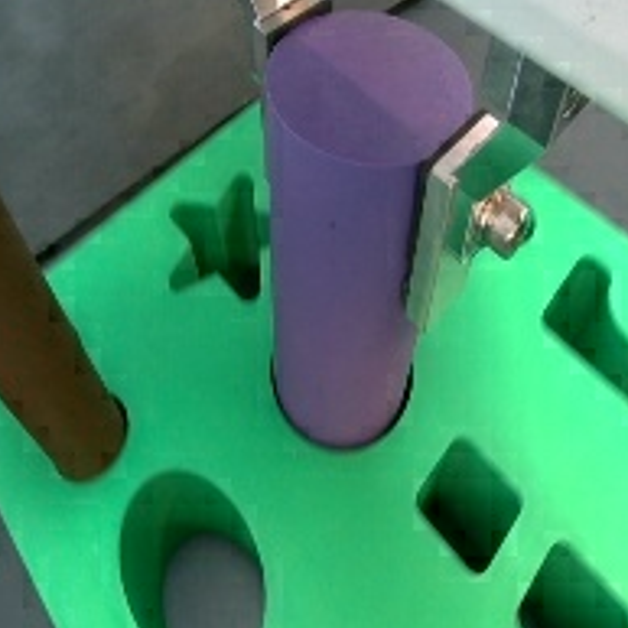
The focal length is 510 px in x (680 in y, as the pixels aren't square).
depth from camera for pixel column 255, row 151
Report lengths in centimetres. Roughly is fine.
I'd say 24 cm.
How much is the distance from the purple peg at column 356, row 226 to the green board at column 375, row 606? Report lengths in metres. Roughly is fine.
Roughly 0.09 m.
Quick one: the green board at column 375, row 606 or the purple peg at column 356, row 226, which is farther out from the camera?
It's the green board.
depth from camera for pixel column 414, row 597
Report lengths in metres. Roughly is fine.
Looks like 0.15 m.
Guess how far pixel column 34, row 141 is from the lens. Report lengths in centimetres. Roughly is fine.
The depth is 28 cm.
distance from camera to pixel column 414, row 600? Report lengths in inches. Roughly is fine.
Its depth is about 6 in.
